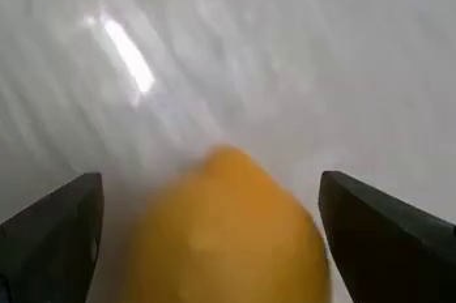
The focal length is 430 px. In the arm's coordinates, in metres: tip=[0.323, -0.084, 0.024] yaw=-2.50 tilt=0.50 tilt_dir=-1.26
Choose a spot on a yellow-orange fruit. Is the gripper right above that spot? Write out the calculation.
Yellow-orange fruit: at (222, 255)
Where the gripper would land: (210, 191)
Error right in the picture ~ 0.000 m
Error up in the picture ~ -0.014 m
Picture right, in the arm's axes = (cos(yaw), sin(yaw)) = (cos(-2.50), sin(-2.50)) = (-0.801, -0.598)
Picture up, in the arm's axes = (-sin(yaw), cos(yaw)) = (0.598, -0.801)
Move = error right * picture right + error up * picture up = 0.000 * (-0.801, -0.598) + (-0.014) * (0.598, -0.801) = (-0.008, 0.011) m
Target = tip + move = (0.323, -0.084) + (-0.008, 0.011) = (0.315, -0.073) m
Length of the move = sqrt((-0.008)**2 + 0.011**2) = 0.014 m
Lined up (within 0.02 m)? 0.014 < 0.02, so yes
